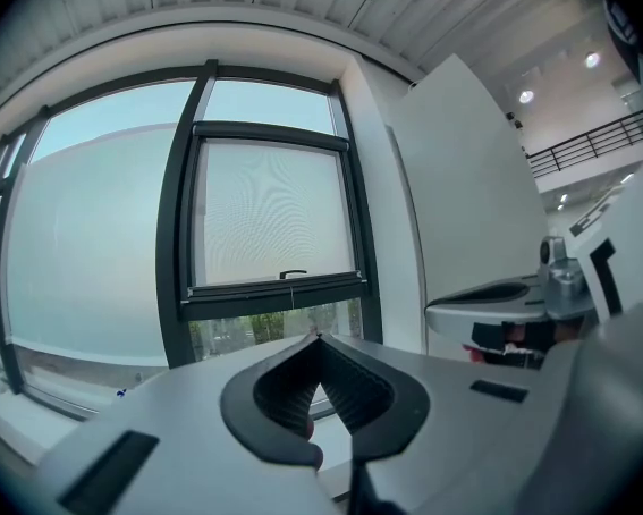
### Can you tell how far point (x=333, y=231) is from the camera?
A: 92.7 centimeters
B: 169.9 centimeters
A

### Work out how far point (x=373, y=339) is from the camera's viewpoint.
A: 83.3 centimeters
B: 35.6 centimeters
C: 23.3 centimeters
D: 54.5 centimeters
A

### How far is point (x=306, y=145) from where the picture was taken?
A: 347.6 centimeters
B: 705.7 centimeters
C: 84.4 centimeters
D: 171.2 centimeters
C

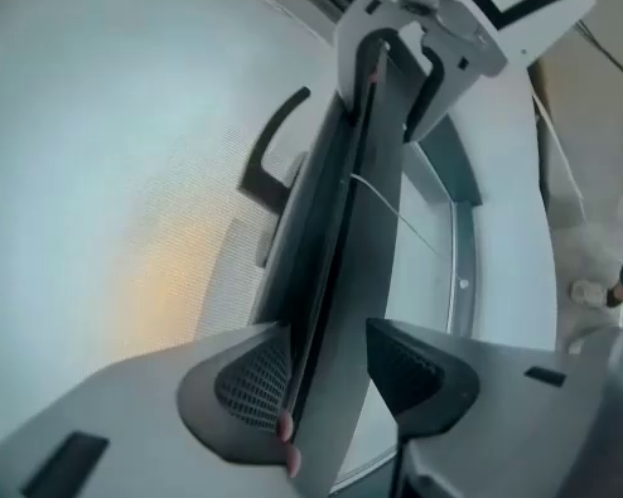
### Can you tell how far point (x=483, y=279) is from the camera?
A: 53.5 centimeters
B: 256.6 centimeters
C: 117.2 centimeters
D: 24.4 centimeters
A

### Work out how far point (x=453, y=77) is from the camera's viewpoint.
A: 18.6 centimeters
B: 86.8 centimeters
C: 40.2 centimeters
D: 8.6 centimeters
D

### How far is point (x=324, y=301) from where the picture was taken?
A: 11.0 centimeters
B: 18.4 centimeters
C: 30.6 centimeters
A

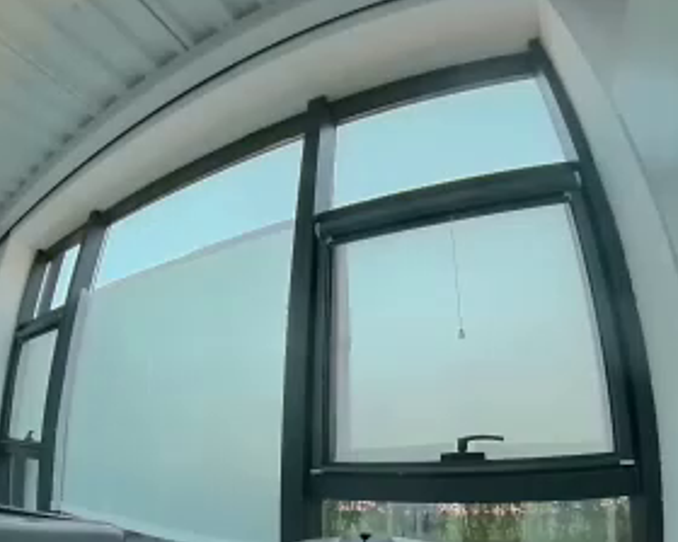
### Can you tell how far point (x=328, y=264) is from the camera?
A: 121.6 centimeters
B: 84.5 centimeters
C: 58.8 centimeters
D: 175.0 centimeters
A

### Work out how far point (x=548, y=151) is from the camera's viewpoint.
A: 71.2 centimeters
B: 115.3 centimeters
B

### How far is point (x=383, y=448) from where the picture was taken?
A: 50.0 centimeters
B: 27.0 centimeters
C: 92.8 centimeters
C

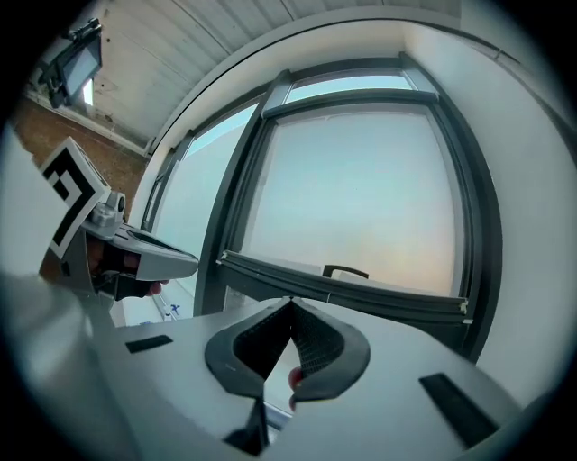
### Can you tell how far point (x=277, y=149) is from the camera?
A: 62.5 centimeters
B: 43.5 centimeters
A

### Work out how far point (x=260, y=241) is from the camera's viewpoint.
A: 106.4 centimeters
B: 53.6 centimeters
B

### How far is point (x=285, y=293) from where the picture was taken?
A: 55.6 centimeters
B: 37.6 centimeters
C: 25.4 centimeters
B

